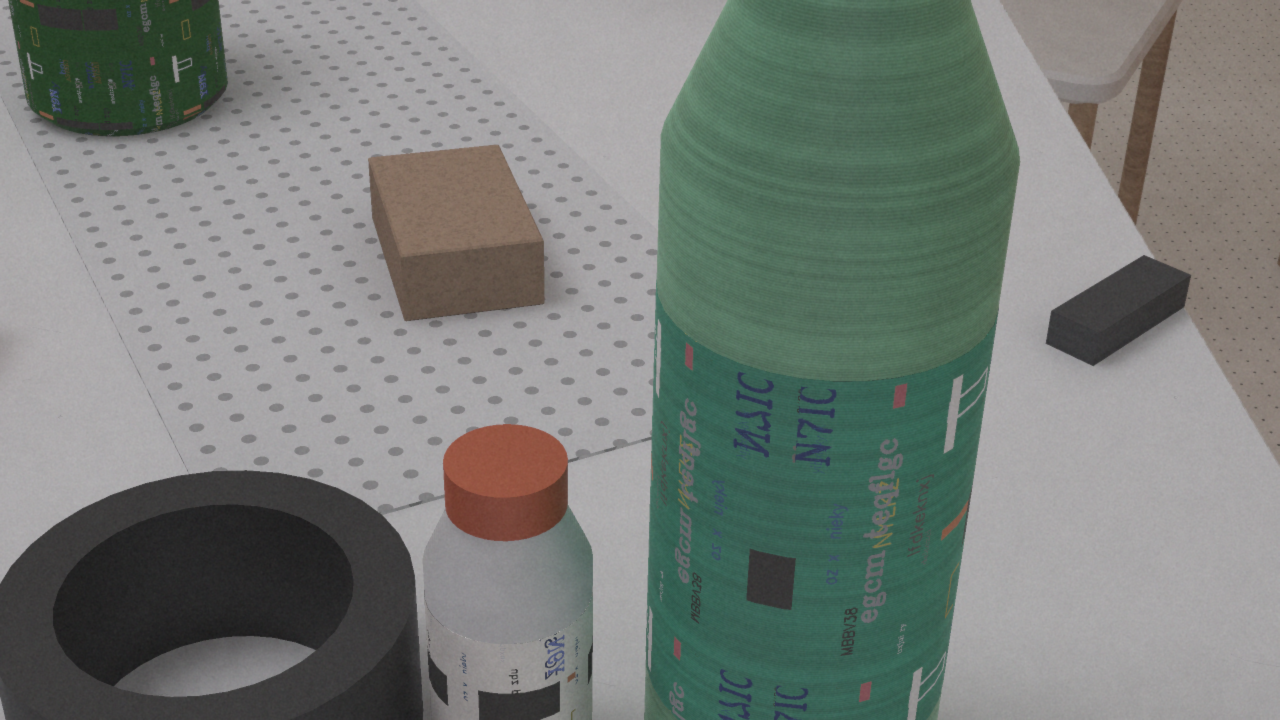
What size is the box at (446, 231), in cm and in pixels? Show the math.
Actual size ≈ 6.1 cm
Edges: (379, 240), (534, 221)
Size in the image = sqrt((534 - 379)^2 + (240 - 221)^2) = 156 px
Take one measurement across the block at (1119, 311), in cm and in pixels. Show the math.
Actual size ≈ 2.5 cm
Edges: (1101, 280), (1135, 337)
Size in the image = sqrt((1135 - 1101)^2 + (337 - 280)^2) = 66 px
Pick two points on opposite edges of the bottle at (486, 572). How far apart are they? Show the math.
Actual size ≈ 4.1 cm
Edges: (423, 572), (592, 572)
Size in the image = 592 - 423 = 169 px
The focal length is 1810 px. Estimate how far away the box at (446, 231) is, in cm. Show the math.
Depth = focal length * actual size / size in the image = 1810 * 6.1 / 156 = 70.8 cm
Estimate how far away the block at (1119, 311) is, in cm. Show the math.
Depth = focal length * actual size / size in the image = 1810 * 2.5 / 66 = 68.6 cm
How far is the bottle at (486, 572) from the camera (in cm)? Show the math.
Depth = focal length * actual size / size in the image = 1810 * 4.1 / 169 = 43.9 cm
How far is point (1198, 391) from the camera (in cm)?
64.3
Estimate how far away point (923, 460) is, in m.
0.390
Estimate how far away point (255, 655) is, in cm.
51.8
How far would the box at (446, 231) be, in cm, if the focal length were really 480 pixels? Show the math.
Depth = focal length * actual size / size in the image = 480 * 6.1 / 156 = 18.8 cm
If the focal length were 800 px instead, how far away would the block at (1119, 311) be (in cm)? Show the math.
Depth = focal length * actual size / size in the image = 800 * 2.5 / 66 = 30.3 cm
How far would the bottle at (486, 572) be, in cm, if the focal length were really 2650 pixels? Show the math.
Depth = focal length * actual size / size in the image = 2650 * 4.1 / 169 = 64.3 cm
